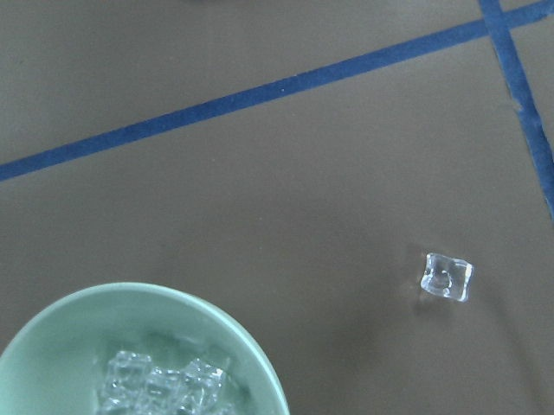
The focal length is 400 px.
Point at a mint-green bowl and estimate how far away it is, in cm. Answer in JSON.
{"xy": [54, 360], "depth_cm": 18.8}
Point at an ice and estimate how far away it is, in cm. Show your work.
Position in the image: (447, 276)
Endpoints: (425, 271), (468, 282)
Apparent size = √((468 − 425)² + (282 − 271)²) = 44 px
True size ≈ 2.1 cm
Distance = focal length × true size / apparent size = 400 × 2.1 / 44 = 19.1 cm
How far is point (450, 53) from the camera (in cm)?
20.9
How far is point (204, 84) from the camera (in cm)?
22.9
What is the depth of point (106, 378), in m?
0.205
